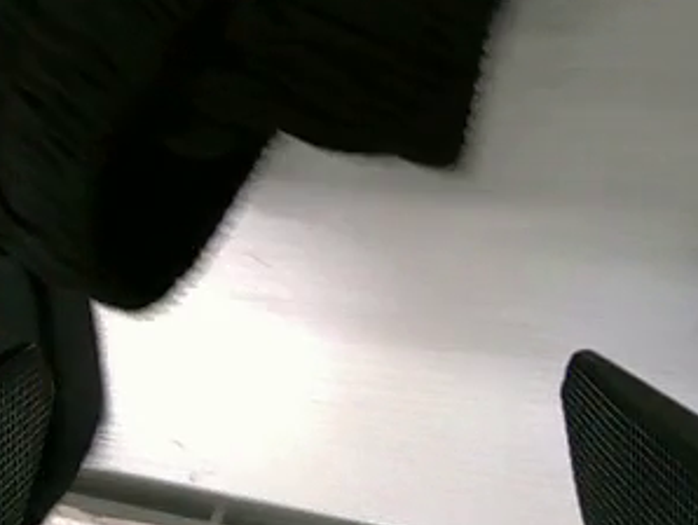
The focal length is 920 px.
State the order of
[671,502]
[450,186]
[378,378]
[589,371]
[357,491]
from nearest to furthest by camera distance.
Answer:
[671,502] < [589,371] < [450,186] < [378,378] < [357,491]

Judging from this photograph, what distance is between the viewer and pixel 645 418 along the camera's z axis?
111 mm

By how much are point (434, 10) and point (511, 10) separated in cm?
2.2

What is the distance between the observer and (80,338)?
0.864 ft

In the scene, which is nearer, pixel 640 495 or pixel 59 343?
pixel 640 495

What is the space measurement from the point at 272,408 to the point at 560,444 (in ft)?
0.271

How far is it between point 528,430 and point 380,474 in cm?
5.8

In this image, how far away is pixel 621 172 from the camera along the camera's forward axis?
0.553 feet

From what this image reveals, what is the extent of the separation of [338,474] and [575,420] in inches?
5.84

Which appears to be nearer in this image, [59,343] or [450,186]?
[450,186]

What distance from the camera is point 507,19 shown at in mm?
155

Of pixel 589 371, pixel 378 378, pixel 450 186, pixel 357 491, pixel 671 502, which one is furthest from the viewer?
pixel 357 491

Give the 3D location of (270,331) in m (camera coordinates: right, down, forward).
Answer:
(-0.020, 0.018, 0.240)

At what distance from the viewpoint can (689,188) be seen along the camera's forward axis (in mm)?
166

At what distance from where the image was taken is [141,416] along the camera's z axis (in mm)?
296

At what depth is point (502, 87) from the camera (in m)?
0.165

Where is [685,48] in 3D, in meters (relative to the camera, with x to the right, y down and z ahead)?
(0.054, -0.035, 0.148)

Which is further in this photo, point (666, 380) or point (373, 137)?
point (666, 380)

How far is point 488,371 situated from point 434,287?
29 mm

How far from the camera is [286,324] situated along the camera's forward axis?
0.771ft

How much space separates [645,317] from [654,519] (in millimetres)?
91

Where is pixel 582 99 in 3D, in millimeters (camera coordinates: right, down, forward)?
(41, -28, 161)

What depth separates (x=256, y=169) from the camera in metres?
0.199
